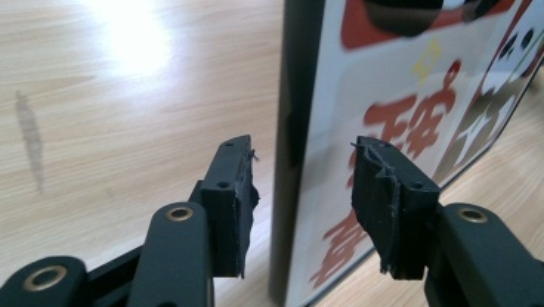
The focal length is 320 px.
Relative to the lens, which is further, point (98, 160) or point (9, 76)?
point (9, 76)

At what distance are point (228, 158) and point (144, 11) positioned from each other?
305mm

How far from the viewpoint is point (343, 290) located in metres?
0.202

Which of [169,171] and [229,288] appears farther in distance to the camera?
[169,171]

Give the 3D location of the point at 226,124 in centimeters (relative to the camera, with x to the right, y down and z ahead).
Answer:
(-3.7, -2.4, 26.4)

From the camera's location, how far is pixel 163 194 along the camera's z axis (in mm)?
213

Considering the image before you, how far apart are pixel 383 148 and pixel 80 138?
0.210 m

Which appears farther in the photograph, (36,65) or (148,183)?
(36,65)

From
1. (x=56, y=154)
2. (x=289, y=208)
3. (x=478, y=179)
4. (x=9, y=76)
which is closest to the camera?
(x=289, y=208)

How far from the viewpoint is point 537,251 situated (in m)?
0.261

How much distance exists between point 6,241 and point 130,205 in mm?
65

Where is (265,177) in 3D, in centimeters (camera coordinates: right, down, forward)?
(-0.5, 1.8, 24.1)

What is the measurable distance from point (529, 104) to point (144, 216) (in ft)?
1.545

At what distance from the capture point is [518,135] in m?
0.358

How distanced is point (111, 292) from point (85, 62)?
0.261 metres

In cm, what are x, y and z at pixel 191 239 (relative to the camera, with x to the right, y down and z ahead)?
(-1.6, 1.7, 6.4)

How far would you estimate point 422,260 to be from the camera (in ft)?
0.260

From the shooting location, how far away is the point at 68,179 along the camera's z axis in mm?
204

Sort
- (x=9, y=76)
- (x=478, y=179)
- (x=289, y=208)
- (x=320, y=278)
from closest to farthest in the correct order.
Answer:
(x=289, y=208)
(x=320, y=278)
(x=9, y=76)
(x=478, y=179)

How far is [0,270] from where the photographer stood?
16.5cm

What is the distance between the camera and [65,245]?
18.0cm

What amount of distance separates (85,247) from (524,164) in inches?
15.61

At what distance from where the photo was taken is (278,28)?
0.374 metres
